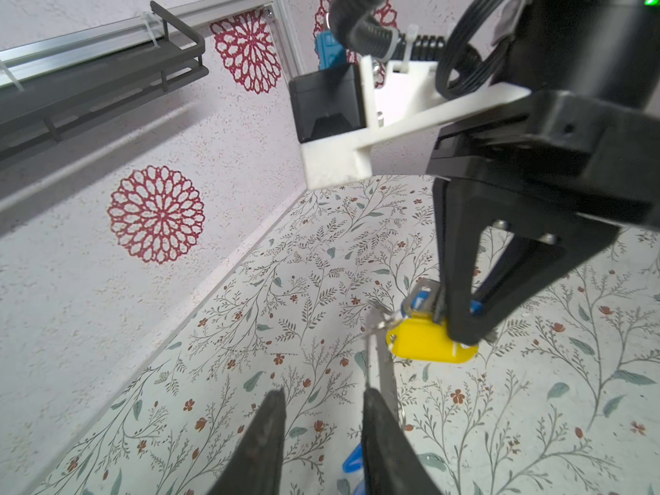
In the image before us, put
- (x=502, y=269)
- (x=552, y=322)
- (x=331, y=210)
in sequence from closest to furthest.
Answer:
(x=502, y=269)
(x=552, y=322)
(x=331, y=210)

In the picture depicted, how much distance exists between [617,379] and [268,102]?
0.752 m

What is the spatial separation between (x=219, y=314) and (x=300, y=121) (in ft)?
1.565

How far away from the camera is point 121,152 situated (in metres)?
0.450

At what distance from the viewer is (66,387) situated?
426mm

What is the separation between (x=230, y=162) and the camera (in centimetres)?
62.0

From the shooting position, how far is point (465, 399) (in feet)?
1.001

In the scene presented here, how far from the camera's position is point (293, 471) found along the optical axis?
0.302 meters

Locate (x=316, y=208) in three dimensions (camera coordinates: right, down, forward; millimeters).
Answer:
(-37, -91, 689)

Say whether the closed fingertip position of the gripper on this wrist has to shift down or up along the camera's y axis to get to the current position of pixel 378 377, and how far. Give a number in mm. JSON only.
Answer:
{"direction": "down", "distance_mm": 25}

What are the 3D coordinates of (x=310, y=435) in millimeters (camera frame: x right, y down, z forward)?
(-23, 205, 323)

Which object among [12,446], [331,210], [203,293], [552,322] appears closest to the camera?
[552,322]

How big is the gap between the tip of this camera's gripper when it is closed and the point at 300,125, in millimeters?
103

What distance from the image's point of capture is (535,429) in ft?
0.894

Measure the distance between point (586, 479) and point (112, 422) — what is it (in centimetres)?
57.5

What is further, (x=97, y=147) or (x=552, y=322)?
(x=97, y=147)

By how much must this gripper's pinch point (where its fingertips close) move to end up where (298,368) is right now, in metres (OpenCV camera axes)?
(-0.041, 0.109, 0.295)

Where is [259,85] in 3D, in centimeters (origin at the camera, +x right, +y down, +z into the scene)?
(-16.9, -36.3, 65.5)

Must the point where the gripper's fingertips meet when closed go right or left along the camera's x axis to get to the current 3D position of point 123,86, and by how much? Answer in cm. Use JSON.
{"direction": "left", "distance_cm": 27.9}

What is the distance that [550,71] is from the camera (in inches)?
4.01

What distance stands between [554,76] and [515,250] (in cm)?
7.7

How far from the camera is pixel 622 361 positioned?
0.956ft

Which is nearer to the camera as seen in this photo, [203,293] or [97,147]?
[97,147]

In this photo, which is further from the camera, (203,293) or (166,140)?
(203,293)

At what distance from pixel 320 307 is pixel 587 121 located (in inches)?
16.04

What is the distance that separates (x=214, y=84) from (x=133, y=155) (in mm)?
219

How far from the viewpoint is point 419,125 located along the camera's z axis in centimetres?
10.8
